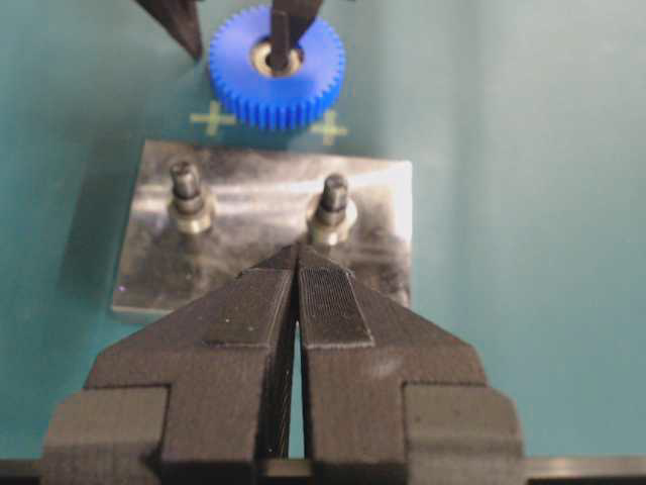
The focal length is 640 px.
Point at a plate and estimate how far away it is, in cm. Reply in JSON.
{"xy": [263, 172], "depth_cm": 34.6}
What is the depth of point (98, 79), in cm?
39.6
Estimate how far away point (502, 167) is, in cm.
38.3
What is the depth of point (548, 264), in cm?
35.7
